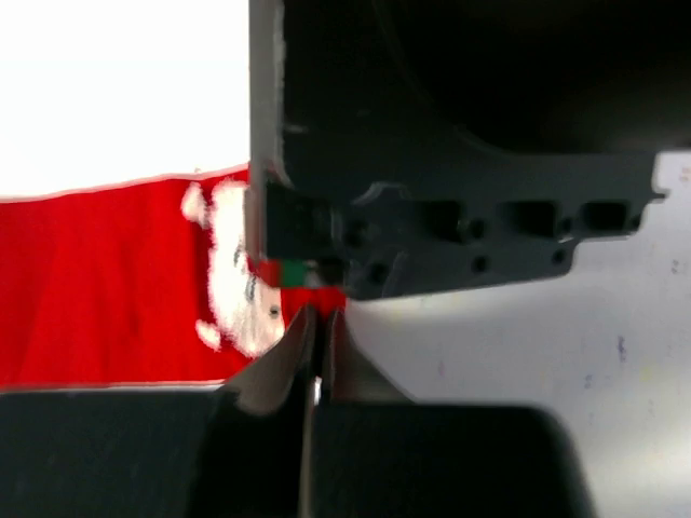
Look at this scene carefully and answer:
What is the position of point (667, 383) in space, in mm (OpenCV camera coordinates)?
(112, 42, 144)

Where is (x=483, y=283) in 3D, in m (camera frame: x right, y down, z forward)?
(0.024, 0.004, 0.073)

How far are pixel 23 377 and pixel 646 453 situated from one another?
239mm

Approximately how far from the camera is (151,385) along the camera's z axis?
6.39 inches

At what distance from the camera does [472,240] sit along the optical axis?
65mm

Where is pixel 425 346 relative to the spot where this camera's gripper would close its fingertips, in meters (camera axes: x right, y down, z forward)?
(0.036, 0.014, 0.007)

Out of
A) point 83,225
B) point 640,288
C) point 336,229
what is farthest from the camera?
point 83,225

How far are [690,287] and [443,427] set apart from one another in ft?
0.514

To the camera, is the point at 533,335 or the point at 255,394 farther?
the point at 533,335

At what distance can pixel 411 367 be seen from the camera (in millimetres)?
157

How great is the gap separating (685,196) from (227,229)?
0.529 ft

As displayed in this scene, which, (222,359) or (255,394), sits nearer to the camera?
(255,394)

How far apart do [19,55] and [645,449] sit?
0.949 feet

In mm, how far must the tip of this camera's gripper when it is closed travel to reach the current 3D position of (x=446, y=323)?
44

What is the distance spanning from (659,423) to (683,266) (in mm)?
55

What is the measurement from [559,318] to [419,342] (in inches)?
1.98

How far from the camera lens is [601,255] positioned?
147 mm

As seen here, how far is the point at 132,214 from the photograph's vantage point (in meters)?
0.161

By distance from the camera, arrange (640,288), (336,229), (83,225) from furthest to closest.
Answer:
(83,225) > (640,288) > (336,229)

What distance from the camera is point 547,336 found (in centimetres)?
15.0

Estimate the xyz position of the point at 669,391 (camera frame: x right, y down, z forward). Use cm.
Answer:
(11.2, 4.5, 14.4)

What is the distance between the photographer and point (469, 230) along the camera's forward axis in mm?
65

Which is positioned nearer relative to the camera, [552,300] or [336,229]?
[336,229]

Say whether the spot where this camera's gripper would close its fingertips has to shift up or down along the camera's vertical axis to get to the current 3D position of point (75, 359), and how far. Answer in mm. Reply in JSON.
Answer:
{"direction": "down", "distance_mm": 21}

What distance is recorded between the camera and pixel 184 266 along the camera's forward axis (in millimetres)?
157

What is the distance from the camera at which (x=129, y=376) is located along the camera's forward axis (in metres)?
0.164

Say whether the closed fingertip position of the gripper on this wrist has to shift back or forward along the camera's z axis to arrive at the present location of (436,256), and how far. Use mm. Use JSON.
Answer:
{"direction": "back", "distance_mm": 83}
